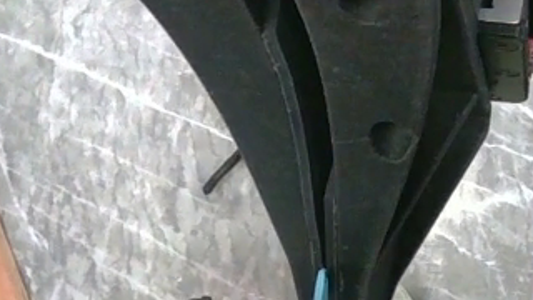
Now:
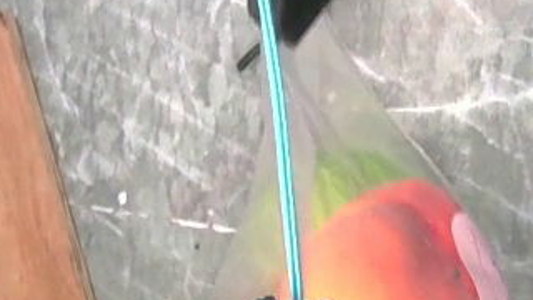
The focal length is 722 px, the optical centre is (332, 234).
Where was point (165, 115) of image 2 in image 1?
[135, 243]
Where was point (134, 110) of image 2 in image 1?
[103, 240]
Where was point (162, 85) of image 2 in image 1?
[130, 213]
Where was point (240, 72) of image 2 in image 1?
[207, 195]
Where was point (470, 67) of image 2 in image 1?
hidden
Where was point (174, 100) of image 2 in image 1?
[142, 228]
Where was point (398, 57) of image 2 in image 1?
hidden
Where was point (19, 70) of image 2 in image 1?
out of view
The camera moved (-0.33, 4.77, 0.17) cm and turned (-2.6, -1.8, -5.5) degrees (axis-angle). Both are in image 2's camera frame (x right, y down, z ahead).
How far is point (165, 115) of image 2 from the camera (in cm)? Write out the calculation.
Same point in image 1: (135, 243)
Lens distortion: small
Corrected for the turn = (135, 243) rotated by (2.6, 1.8, 5.5) degrees = (161, 193)
Shift in y = 193 - 115 = 78 px
Pixels from centre = 193 - 234 = -41 px
Depth = (focal length × move down - pixels from centre × move ahead) / shift = (722 × 4.77 - (-41) × 0.17) / 78 = (3443.94 - (-6.97)) / 78 = 3450.91 / 78 = 44.2 cm
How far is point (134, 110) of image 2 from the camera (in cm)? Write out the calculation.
Same point in image 1: (103, 240)
Lens distortion: small
Corrected for the turn = (103, 240) rotated by (2.6, 1.8, 5.5) degrees = (129, 187)
Shift in y = 187 - 110 = 77 px
Pixels from centre = 187 - 234 = -47 px
Depth = (focal length × move down - pixels from centre × move ahead) / shift = (722 × 4.77 - (-47) × 0.17) / 77 = (3443.94 - (-7.99)) / 77 = 3451.93 / 77 = 44.8 cm
